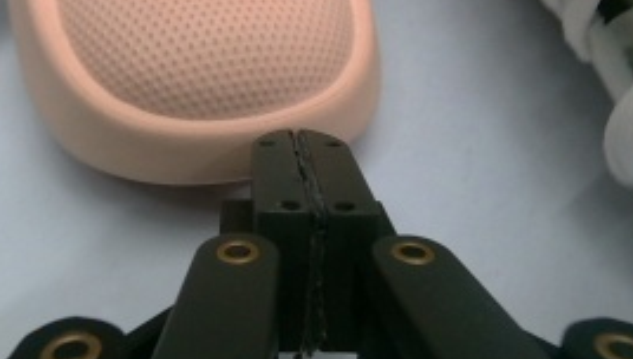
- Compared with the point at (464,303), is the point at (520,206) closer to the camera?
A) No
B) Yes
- A)
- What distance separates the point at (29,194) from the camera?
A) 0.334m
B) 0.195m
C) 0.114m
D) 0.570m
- C)
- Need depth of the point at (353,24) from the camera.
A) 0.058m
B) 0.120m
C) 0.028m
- B)
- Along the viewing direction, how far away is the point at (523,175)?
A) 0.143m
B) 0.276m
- A)
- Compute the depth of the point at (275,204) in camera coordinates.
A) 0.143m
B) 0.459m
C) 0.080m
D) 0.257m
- C)
